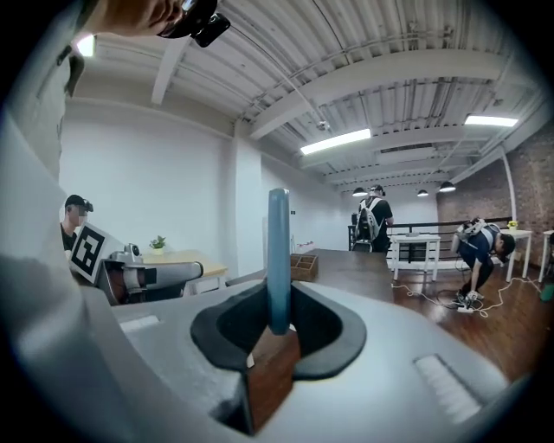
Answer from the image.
From the look of it, the spot at (308, 164) is 3.37m from the camera.
The estimated depth of the spot at (307, 187) from the camera is 3.97m.
In this image, the depth of the spot at (349, 281) is roughly 0.63m.
The camera is separated from the spot at (244, 122) by 1.99m.
From the look of it, the spot at (383, 298) is 0.41m from the camera.
Looking through the camera, the spot at (383, 270) is about 0.70m away.
The spot at (254, 229) has a depth from the camera of 2.17m.
